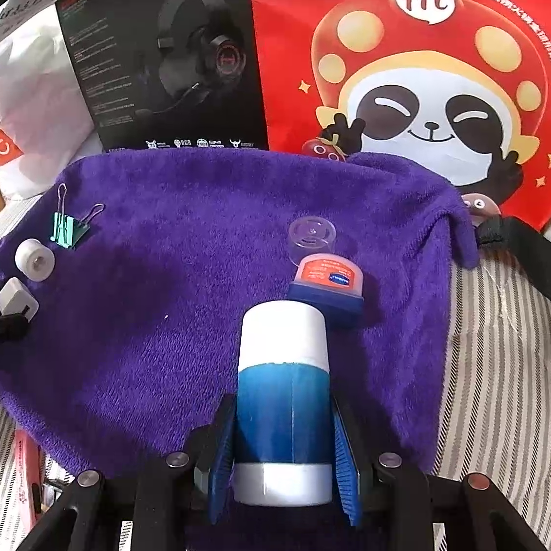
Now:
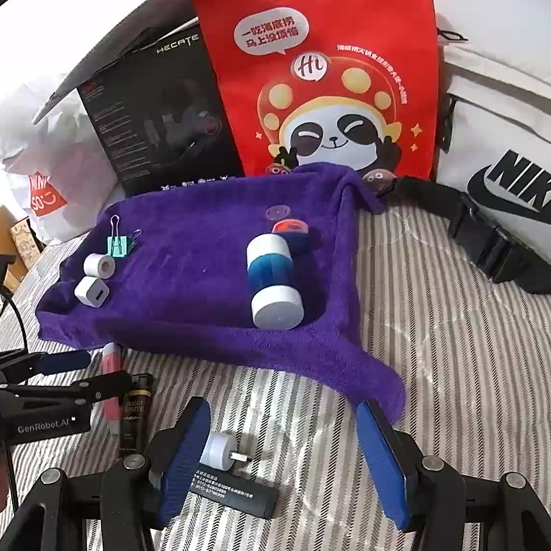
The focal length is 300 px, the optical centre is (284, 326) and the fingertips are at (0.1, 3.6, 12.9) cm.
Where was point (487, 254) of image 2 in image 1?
out of view
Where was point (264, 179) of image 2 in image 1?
[299, 160]
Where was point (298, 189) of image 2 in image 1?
[353, 194]
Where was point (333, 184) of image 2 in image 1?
[416, 203]
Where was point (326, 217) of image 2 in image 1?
[393, 257]
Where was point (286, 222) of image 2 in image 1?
[325, 260]
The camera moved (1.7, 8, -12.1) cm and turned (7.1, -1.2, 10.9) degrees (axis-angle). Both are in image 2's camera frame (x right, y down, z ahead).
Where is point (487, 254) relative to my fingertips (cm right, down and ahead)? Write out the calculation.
Match in image 1: out of view, so can't triangulate
Depth ≈ 21.1 cm
Right of the camera ≈ 17.7 cm
Down from the camera ≈ -6.3 cm
From the fingertips = (right, down, depth) − fingertips = (17.7, -6.3, 21.1) − (0.1, 3.6, 12.9) = (17.6, -9.9, 8.2) cm
Is that point where the fingertips would close? no
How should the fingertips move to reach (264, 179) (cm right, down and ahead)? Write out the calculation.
Match in image 1: (299, 160)
Lens distortion: too large to triangulate
Depth ≈ 30.2 cm
Right of the camera ≈ -2.2 cm
Down from the camera ≈ -16.3 cm
From the fingertips = (right, down, depth) − fingertips = (-2.2, -16.3, 30.2) − (0.1, 3.6, 12.9) = (-2.3, -19.9, 17.3) cm
Is that point where the fingertips would close? no
